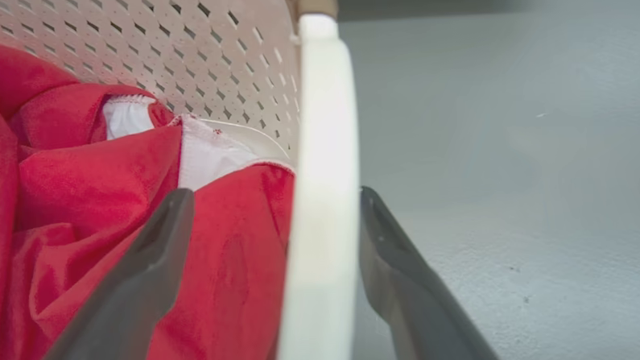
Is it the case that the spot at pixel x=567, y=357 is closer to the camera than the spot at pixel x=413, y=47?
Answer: Yes
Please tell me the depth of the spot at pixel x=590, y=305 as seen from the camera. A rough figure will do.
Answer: 24 cm
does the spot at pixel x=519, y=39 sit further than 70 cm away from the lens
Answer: No
